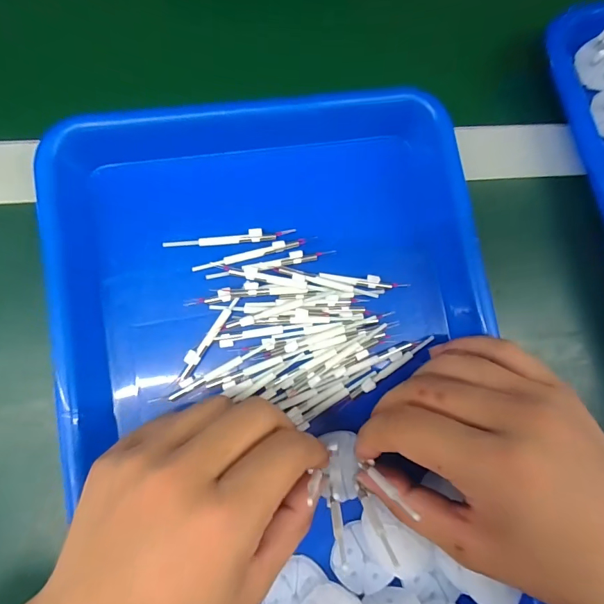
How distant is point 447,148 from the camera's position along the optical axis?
9.51 inches

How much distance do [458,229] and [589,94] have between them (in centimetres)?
16.1

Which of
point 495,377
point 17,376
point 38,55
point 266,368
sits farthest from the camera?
point 38,55

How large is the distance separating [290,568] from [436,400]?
0.132m

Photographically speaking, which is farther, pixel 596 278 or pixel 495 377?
pixel 596 278

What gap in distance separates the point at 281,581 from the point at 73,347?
175mm

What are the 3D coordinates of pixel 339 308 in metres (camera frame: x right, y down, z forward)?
(0.024, 0.004, 0.243)

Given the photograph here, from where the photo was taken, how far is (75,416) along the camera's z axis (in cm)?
20.3

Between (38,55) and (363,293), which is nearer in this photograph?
(363,293)

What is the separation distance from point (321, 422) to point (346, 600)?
0.089 meters

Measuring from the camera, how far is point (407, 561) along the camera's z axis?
227 mm

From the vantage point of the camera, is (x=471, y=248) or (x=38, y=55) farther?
(x=38, y=55)

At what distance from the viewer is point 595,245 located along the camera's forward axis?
0.278m

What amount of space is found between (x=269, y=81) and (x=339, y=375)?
0.752 meters

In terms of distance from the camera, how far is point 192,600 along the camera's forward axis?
14.1 centimetres

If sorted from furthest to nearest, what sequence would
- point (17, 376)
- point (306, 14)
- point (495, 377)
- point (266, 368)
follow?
point (306, 14) → point (17, 376) → point (266, 368) → point (495, 377)

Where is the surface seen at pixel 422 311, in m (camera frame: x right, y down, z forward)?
(0.078, 0.006, 0.250)

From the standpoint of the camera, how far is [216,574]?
0.467ft

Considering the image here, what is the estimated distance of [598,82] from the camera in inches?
10.90

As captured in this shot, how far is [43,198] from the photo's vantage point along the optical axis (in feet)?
0.694

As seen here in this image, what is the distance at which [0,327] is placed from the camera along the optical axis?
0.251 metres

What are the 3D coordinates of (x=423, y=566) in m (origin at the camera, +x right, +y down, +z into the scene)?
(0.071, 0.154, 0.225)

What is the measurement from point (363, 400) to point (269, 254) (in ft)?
0.352
